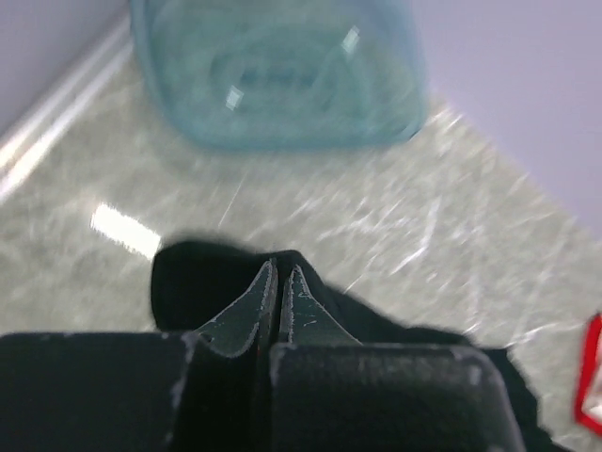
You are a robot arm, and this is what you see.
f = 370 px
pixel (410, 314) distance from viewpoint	52.9 centimeters
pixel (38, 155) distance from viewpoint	37.6 centimeters
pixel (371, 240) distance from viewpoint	52.3 centimeters
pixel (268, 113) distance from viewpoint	49.0 centimeters
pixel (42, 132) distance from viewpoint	38.5 centimeters
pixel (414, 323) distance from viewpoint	52.9 centimeters
